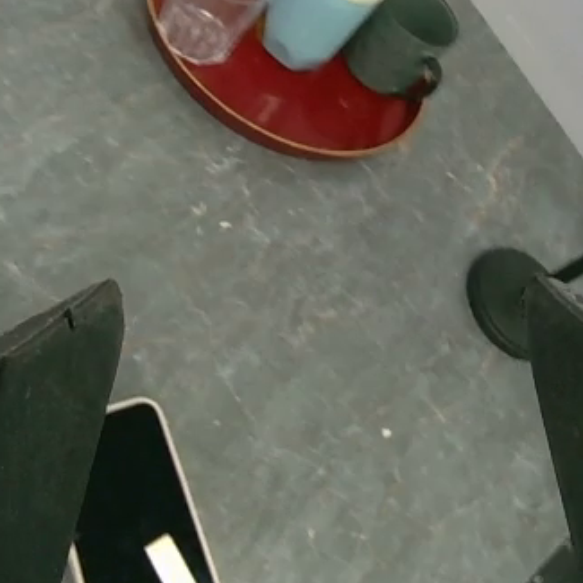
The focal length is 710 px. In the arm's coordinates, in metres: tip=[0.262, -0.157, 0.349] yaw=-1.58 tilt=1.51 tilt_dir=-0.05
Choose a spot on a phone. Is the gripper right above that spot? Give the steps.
Phone: at (142, 569)
Going straight down, the gripper lands at: (57, 547)
Gap right in the picture: about 0.049 m
Gap up in the picture: about -0.009 m
Picture right, in the arm's axes = (cos(yaw), sin(yaw)) = (cos(-1.58), sin(-1.58)) = (-0.009, -1.000)
Picture up, in the arm's axes = (-sin(yaw), cos(yaw)) = (1.000, -0.009)
Move = gap right * picture right + gap up * picture up = 0.049 * (-0.009, -1.000) + (-0.009) * (1.000, -0.009) = (-0.009, -0.049) m
Goal = tip + move = (0.262, -0.157) + (-0.009, -0.049) = (0.253, -0.206) m
Distance to move = sqrt((-0.009)^2 + (-0.049)^2) = 0.050 m
Lined up (within 0.02 m)? 0.050 >= 0.02, so no
